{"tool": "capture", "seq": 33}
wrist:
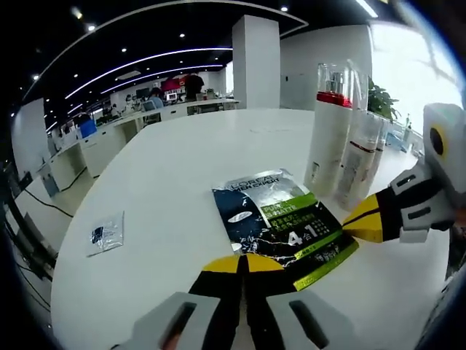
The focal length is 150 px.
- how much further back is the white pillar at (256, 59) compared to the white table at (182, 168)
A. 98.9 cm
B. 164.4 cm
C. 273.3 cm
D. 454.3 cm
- B
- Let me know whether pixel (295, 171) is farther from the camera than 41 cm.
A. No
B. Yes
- A
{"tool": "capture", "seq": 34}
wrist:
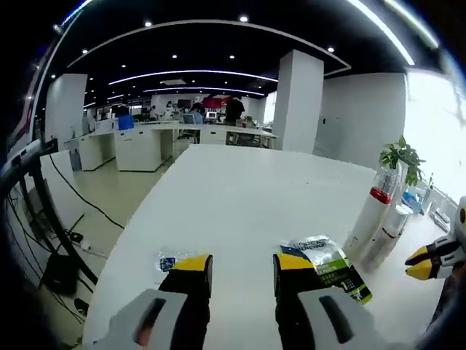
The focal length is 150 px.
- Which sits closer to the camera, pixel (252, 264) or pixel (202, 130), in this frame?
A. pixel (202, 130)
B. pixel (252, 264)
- B
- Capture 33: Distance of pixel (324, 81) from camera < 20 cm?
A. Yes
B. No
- A
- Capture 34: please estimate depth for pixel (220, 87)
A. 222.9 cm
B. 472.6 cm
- B
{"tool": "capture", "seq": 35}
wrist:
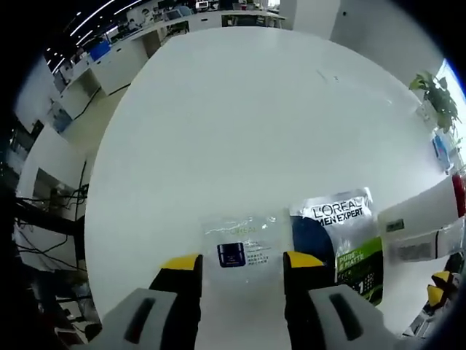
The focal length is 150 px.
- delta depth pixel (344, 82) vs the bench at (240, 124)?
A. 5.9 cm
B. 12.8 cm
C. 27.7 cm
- A
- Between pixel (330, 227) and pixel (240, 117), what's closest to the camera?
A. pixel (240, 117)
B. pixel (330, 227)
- B
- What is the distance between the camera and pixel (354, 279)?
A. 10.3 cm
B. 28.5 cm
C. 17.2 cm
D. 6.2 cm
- A
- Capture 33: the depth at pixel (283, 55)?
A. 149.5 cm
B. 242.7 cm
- B
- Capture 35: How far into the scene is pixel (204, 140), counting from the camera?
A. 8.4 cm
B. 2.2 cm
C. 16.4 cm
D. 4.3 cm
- C
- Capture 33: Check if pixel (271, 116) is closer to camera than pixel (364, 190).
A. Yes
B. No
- B
